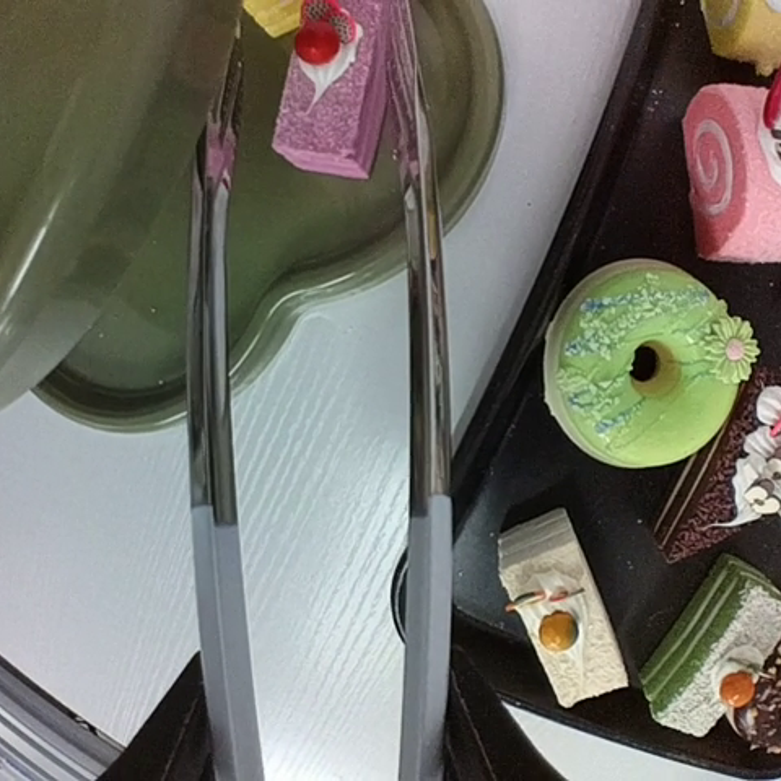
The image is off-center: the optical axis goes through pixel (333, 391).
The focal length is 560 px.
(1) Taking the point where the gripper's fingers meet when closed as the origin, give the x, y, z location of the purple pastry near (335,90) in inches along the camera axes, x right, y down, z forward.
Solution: (0.1, -5.7, 2.5)
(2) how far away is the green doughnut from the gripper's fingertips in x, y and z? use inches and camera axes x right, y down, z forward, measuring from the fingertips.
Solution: (3.9, -2.8, 2.2)
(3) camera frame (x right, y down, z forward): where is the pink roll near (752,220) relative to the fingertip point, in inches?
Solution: (4.9, -4.0, 1.4)
